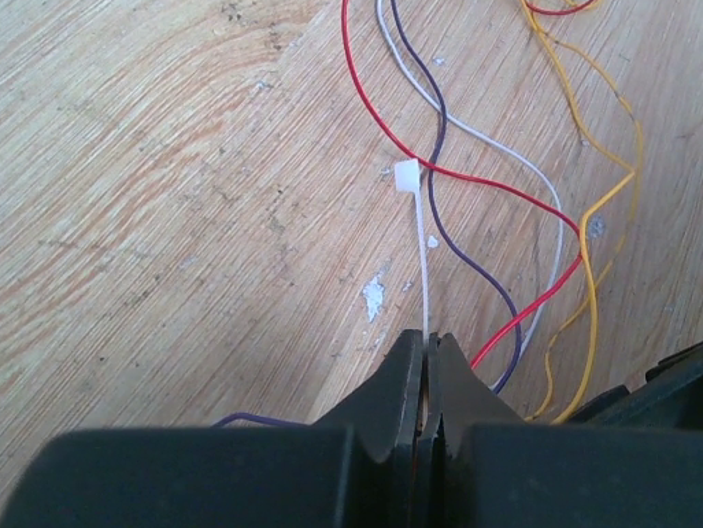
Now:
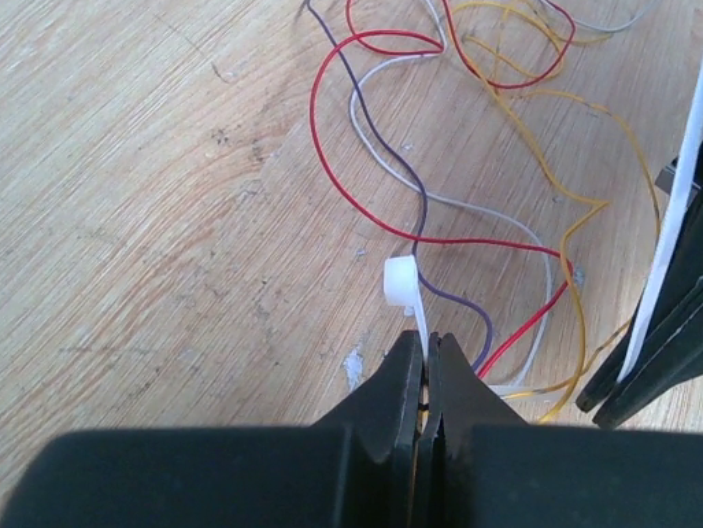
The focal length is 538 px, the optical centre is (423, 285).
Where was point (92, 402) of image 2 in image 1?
[80, 307]
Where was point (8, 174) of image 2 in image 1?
out of view
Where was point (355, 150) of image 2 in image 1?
[383, 55]
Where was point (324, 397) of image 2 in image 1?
[341, 325]
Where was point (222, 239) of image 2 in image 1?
[233, 135]
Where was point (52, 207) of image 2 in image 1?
[24, 66]
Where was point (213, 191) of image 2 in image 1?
[222, 76]
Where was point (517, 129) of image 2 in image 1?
[551, 60]
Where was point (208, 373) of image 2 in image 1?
[216, 287]
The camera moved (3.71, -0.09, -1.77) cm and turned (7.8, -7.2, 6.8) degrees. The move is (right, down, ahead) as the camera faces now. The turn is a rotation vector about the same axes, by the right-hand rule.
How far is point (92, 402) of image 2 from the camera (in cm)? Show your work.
In image 1: (80, 307)
Lens distortion: small
With the camera's turn undone = (80, 307) rotated by (-7.8, 7.2, -6.8) degrees = (172, 412)
Shift in x = 172 - 92 = 80 px
Pixels from centre = 172 - 423 = -251 px
Depth = (focal length * move right - pixels from centre * move ahead) / shift = (538 * 3.71 - (-251) * (-1.77)) / 80 = (1995.98 - 444.27) / 80 = 1551.71 / 80 = 19.4 cm
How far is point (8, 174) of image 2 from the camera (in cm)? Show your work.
In image 1: out of view, so can't triangulate
Estimated depth ≈ 22.6 cm
